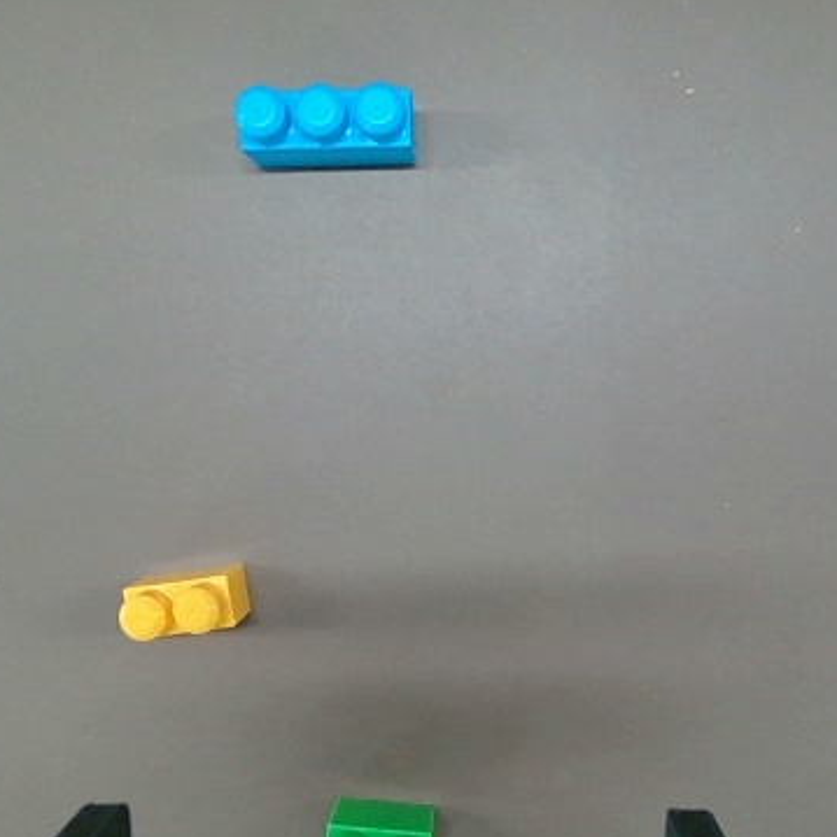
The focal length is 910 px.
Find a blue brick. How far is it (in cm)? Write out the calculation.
Location: (320, 127)
Endpoints: (239, 128), (413, 124)
Span in the image = sqrt((413 - 239)^2 + (128 - 124)^2) = 174 px
Physical span: about 9.4 cm
Distance = focal length * physical span / span in the image = 910 * 9.4 / 174 = 49.2 cm
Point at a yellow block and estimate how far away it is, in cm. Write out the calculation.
Location: (201, 600)
Endpoints: (120, 614), (247, 594)
Span in the image = sqrt((247 - 120)^2 + (614 - 594)^2) = 129 px
Physical span: about 7.1 cm
Distance = focal length * physical span / span in the image = 910 * 7.1 / 129 = 50.1 cm
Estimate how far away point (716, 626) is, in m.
0.554
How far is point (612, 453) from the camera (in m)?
0.544
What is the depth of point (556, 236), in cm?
53.2
